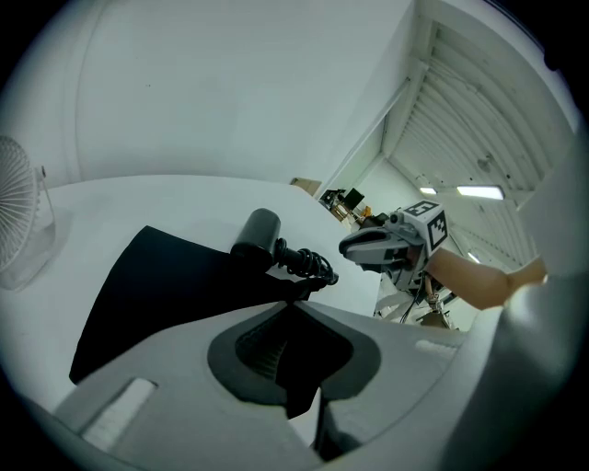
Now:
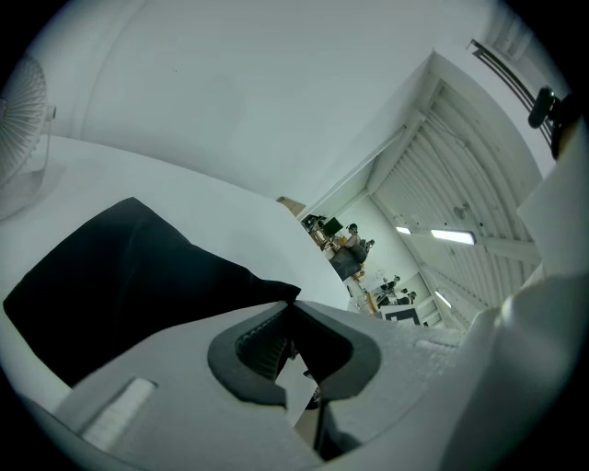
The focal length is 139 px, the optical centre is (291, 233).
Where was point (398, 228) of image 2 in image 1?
[422, 189]
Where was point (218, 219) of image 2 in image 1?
[233, 217]
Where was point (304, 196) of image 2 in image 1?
[317, 174]
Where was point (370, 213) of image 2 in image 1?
[391, 177]
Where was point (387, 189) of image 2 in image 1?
[404, 148]
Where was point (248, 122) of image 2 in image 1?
[239, 112]
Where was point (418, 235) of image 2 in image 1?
[444, 194]
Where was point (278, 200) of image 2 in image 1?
[291, 182]
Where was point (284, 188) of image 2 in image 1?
[296, 168]
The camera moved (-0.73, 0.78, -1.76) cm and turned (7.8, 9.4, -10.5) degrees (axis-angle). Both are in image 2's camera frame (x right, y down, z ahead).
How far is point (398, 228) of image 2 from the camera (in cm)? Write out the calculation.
Match in image 1: (422, 189)
Lens distortion: too large to triangulate
Depth by eye ≈ 380.9 cm
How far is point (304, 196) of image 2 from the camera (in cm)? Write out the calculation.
Match in image 1: (317, 174)
Lens distortion: small
With the camera's turn undone = (317, 174) rotated by (-7.8, -9.4, 10.5) degrees = (301, 199)
Shift in x = 301 - 304 = -3 px, too small to triangulate
Depth by eye ≈ 131.9 cm
